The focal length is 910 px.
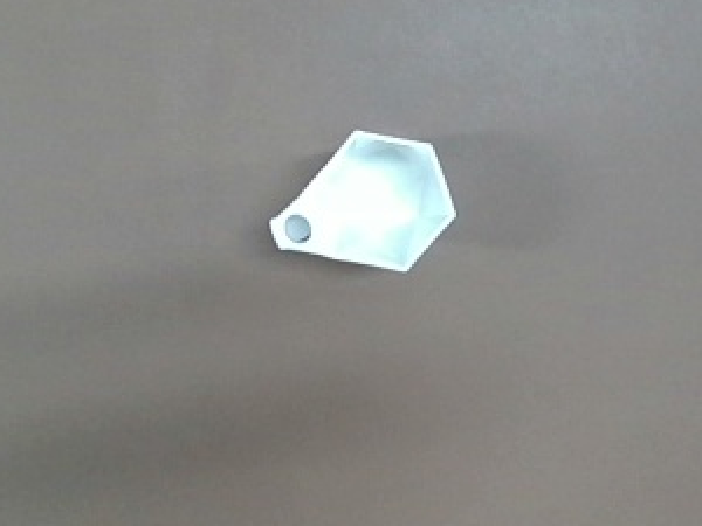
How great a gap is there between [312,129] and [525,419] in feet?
0.84

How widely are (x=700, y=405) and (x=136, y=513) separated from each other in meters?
0.42

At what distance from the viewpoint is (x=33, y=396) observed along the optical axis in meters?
0.67

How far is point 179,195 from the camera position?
0.64 m

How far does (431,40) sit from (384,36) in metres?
0.03

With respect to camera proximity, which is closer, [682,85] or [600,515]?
[682,85]

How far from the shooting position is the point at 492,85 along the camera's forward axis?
61.2 centimetres

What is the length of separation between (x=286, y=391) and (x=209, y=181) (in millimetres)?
159

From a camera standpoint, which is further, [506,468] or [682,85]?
[506,468]

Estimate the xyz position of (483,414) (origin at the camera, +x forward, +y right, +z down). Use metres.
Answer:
(0.650, 0.096, 0.110)

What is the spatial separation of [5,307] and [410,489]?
0.32m

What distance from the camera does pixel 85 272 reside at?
2.143 feet

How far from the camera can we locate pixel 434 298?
63.9cm

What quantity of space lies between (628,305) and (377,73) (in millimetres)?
239

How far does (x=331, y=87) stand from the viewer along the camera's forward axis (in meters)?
0.62

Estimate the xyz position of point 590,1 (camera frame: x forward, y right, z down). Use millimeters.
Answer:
(598, 163, -178)

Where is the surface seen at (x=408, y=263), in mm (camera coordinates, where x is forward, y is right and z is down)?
(605, 39, 0)

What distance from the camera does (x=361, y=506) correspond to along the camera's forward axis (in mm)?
667

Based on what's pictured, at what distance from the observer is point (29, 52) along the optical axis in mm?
631

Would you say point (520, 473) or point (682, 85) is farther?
point (520, 473)

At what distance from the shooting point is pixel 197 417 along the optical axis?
0.67 meters
